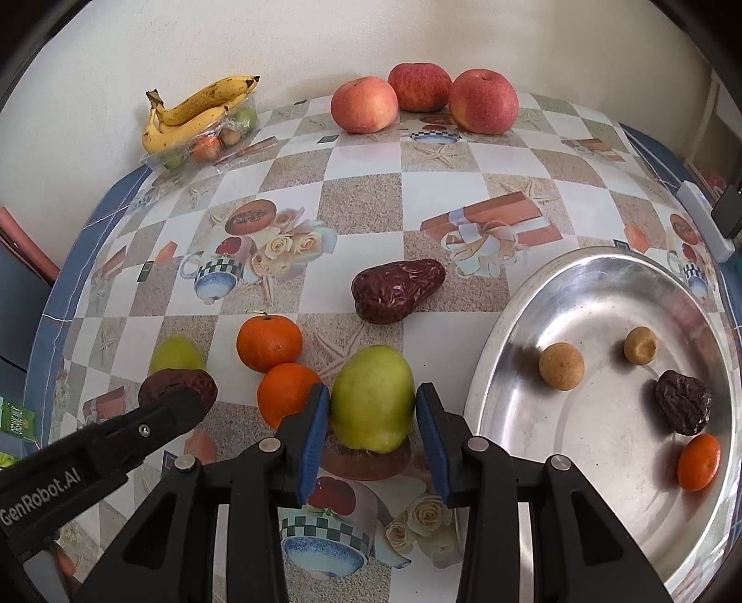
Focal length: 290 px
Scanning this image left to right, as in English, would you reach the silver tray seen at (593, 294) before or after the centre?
After.
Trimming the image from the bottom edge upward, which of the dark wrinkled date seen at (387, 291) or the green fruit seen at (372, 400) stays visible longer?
The dark wrinkled date.
